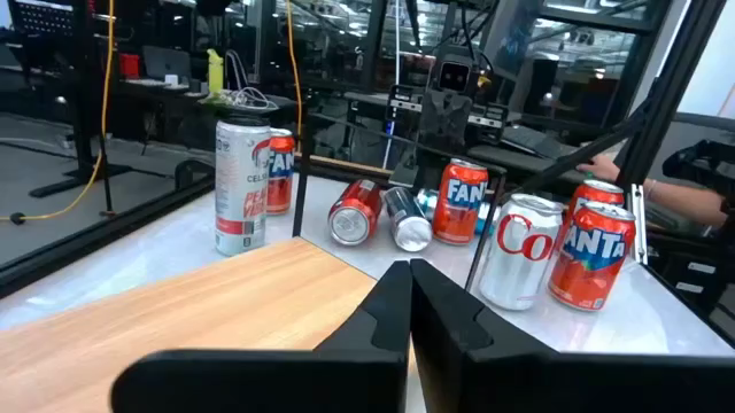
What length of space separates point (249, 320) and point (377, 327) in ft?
0.74

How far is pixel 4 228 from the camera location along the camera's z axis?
6.196 feet

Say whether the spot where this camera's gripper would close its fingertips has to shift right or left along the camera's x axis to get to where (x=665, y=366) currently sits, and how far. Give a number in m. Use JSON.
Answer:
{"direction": "right", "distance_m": 0.018}

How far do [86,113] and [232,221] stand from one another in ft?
8.66

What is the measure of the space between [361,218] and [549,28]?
11.735 feet

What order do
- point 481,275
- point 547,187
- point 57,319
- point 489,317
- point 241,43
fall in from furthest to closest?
point 241,43 → point 547,187 → point 481,275 → point 57,319 → point 489,317

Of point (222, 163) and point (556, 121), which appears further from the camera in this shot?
point (556, 121)

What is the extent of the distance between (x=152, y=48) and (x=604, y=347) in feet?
9.08

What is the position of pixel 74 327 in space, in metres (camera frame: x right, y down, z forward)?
(-0.187, 0.074, 0.232)

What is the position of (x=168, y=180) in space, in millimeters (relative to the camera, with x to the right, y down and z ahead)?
(-1536, -223, 2801)

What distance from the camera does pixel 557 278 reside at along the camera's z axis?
0.45m

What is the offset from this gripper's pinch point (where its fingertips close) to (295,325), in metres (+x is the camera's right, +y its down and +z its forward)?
(-0.064, 0.064, 0.158)

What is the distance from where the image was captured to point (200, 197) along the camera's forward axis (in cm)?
57.4

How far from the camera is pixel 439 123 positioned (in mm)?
537

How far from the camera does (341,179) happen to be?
76.9cm

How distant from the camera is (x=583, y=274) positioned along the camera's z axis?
1.383 ft

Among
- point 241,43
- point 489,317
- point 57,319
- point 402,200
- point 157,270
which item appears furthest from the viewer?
point 241,43

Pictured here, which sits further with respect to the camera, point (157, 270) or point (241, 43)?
point (241, 43)

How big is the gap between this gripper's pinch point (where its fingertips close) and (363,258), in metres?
0.37

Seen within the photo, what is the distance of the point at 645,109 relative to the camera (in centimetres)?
64.0

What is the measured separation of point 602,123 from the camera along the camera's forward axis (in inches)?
132.40

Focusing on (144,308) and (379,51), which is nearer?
(144,308)

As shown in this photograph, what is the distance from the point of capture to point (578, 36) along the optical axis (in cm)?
322.2

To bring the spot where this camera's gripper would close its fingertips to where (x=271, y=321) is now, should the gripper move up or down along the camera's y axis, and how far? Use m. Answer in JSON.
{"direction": "down", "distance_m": 0.062}

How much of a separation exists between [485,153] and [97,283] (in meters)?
0.89

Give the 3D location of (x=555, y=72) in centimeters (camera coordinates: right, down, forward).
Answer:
(166.6, -124.3, 333.8)

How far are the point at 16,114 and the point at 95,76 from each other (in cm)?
216.4
